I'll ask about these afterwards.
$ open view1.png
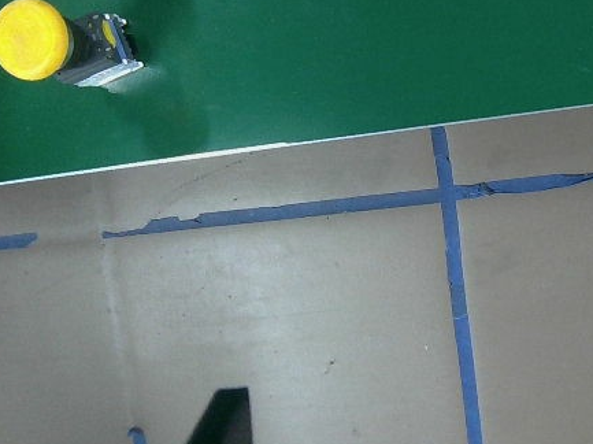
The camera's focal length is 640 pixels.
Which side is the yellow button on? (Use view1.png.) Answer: left
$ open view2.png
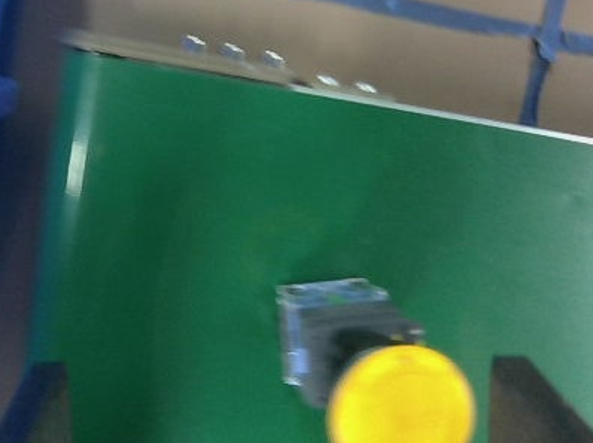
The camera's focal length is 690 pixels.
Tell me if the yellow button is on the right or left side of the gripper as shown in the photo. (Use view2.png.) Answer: right
